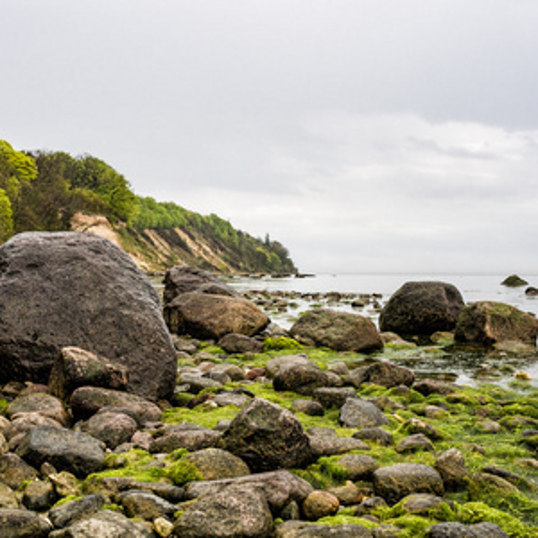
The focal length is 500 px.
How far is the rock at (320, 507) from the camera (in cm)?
455.9
